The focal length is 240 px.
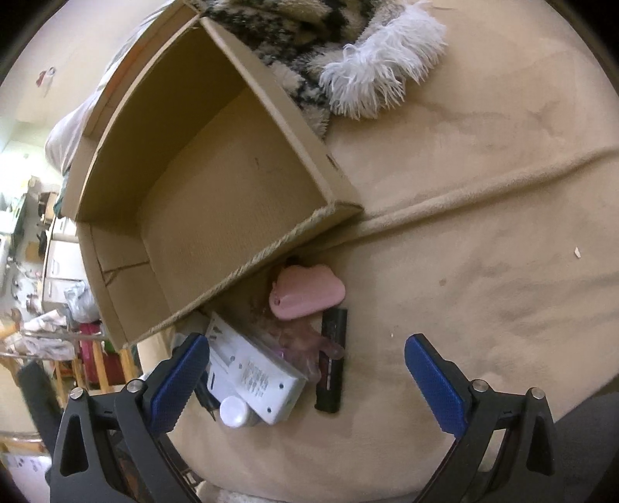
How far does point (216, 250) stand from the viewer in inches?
9.11

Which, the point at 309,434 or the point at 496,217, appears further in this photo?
the point at 309,434

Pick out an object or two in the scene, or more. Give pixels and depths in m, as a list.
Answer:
- small white bottle (234, 411): 0.155 m
- pink cloud-shaped case (306, 290): 0.165 m
- beige cover (484, 232): 0.122 m
- black stick (332, 372): 0.156 m

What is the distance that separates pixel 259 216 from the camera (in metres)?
0.21

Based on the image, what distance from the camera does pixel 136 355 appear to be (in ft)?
4.07

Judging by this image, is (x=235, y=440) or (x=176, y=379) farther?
(x=235, y=440)

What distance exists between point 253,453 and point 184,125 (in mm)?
351

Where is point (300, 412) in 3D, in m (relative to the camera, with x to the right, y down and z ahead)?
(-0.006, 0.120, 0.172)

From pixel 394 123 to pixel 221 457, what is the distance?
401 millimetres

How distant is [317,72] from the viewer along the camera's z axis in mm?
155

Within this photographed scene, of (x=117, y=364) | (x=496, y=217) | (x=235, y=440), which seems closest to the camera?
(x=496, y=217)

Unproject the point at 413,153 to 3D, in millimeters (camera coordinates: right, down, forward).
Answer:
(79, -86, 150)

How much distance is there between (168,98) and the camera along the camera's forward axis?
0.14 m

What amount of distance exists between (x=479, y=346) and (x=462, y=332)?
1.6 centimetres

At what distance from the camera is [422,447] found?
12.0cm

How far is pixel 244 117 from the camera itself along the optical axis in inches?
7.60

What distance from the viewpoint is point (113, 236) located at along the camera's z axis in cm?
24.1

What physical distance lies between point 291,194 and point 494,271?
0.539 feet
